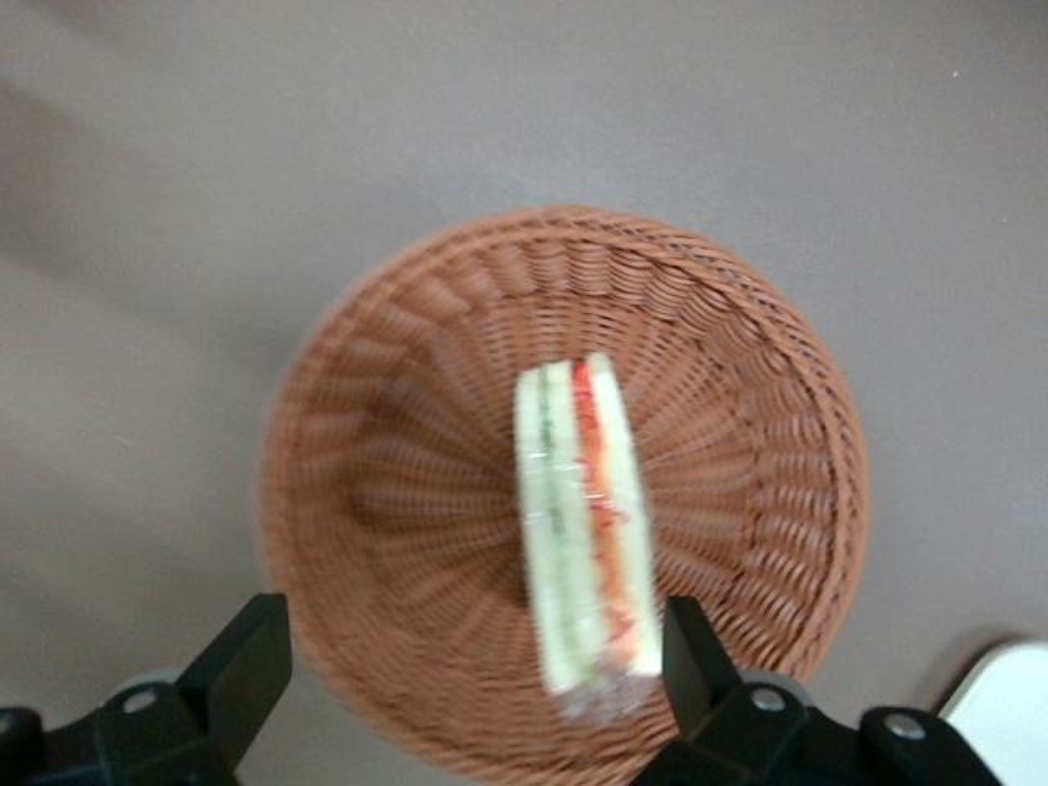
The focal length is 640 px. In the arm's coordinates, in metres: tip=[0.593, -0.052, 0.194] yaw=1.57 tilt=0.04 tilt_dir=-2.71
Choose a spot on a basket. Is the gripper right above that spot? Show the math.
Basket: at (387, 511)
Going straight down, the gripper lands at: (509, 457)
Offset right in the image ≈ -0.068 m
Offset up in the image ≈ -0.031 m
Image right, in the arm's axes = (cos(yaw), sin(yaw)) = (cos(1.57), sin(1.57)) = (0.001, 1.000)
Image up, in the arm's axes = (-sin(yaw), cos(yaw)) = (-1.000, 0.001)
Move = offset right * image right + offset up * image up = -0.068 * (0.001, 1.000) + (-0.031) * (-1.000, 0.001) = (0.031, -0.068) m
Target = tip + move = (0.593, -0.052) + (0.031, -0.068) = (0.624, -0.120) m
Distance to move = sqrt(0.031^2 + (-0.068)^2) = 0.075 m
Lined up (within 0.02 m)? 0.075 >= 0.02, so no
